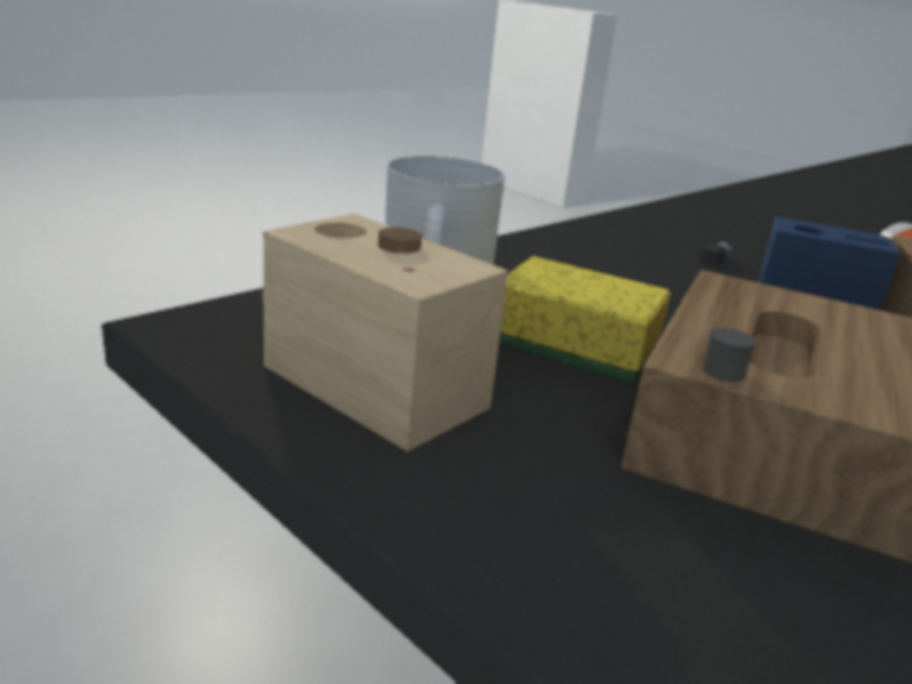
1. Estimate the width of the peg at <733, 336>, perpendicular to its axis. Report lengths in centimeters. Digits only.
1.9
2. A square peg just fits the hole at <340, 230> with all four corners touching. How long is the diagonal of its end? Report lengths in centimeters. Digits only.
2.6
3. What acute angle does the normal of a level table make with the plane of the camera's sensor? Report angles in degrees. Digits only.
25
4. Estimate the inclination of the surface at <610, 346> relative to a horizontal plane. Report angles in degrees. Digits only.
90
